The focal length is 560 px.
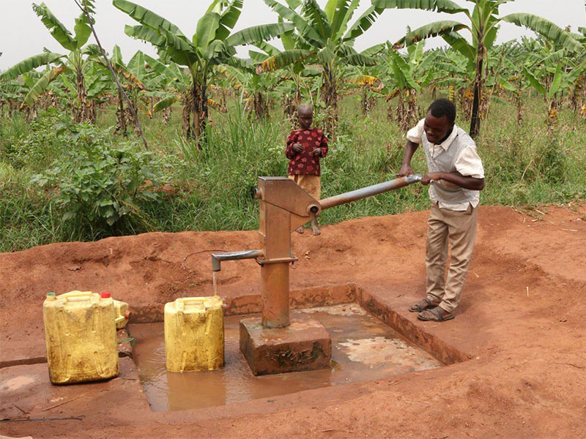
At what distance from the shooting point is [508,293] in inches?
187

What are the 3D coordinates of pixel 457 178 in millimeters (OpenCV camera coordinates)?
(1116, -281, 3773)

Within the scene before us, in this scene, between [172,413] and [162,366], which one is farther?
[162,366]

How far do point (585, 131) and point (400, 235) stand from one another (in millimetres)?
8151

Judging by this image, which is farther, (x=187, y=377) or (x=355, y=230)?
(x=355, y=230)

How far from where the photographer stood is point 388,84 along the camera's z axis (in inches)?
697

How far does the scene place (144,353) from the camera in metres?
4.09

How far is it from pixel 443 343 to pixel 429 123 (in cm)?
154

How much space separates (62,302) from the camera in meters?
3.32

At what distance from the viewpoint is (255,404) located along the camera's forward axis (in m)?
3.11

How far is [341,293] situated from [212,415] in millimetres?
2476

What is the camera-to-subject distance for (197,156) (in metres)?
7.31

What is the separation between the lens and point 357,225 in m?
6.23

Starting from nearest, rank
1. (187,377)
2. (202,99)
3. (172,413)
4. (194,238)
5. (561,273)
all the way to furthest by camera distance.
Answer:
(172,413)
(187,377)
(561,273)
(194,238)
(202,99)

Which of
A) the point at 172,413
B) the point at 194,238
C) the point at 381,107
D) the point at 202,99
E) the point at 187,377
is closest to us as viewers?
the point at 172,413

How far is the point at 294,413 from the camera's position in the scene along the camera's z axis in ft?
8.82

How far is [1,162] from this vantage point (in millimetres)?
9039

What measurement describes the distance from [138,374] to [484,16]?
7642mm

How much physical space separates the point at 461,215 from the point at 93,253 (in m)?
3.40

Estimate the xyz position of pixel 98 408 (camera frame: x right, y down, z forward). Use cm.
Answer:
(-107, 105, 307)

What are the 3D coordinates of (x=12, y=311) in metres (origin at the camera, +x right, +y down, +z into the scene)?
(-2.30, 0.75, 4.56)

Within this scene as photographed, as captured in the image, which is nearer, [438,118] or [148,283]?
[438,118]

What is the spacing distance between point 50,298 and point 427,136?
8.82 feet
